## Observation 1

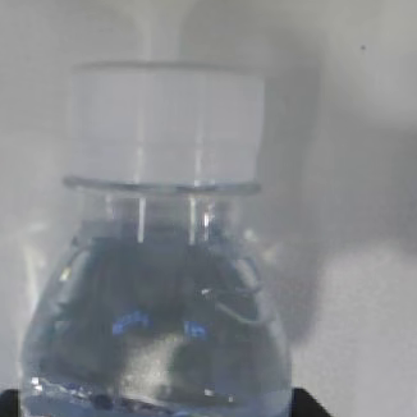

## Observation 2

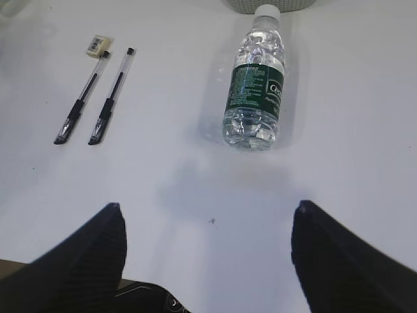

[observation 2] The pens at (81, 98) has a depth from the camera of 45 cm.
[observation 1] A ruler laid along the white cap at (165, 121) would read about 4 cm.
